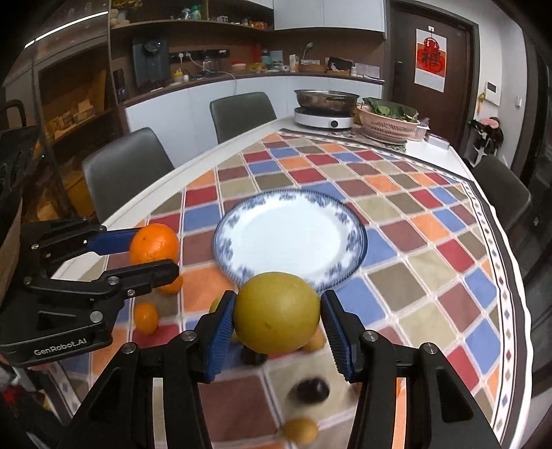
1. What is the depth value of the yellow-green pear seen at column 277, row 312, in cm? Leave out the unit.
9.9
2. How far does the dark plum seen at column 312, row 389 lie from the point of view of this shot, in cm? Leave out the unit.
14.3
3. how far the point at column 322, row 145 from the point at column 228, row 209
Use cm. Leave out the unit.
39.0
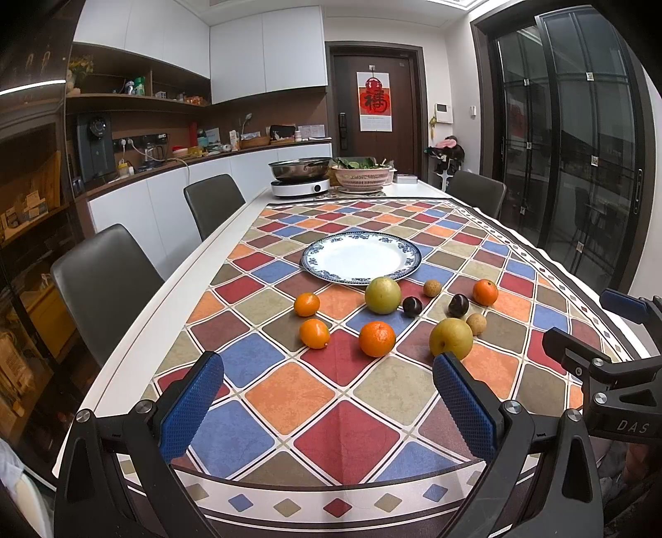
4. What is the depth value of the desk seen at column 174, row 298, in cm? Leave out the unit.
39.8
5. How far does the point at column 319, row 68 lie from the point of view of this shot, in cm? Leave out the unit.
153.3
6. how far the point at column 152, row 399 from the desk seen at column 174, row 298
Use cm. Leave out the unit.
22.4
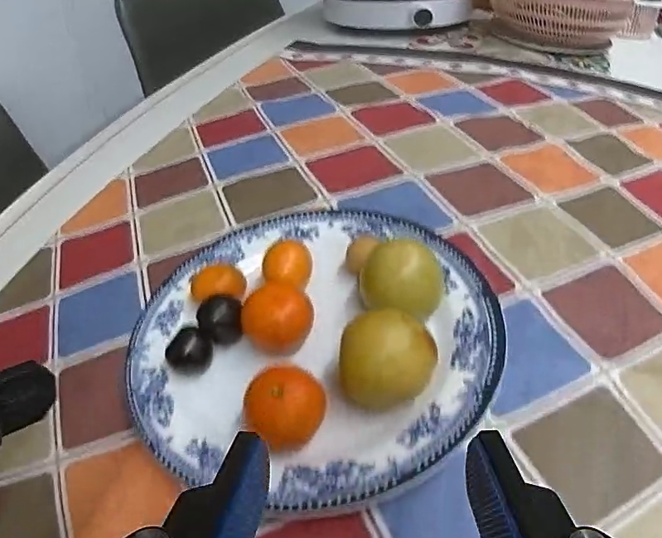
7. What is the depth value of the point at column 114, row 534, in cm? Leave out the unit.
21.5
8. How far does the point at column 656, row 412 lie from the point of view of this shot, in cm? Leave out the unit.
22.8
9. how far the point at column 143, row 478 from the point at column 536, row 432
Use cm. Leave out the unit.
20.4
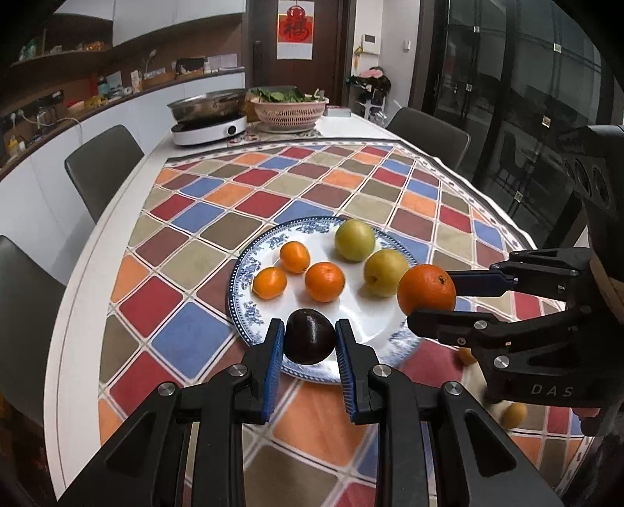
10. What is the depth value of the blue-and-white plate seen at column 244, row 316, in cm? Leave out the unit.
21.7
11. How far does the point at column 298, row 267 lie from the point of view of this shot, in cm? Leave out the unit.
25.5
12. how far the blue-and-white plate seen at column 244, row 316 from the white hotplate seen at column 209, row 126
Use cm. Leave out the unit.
58.3
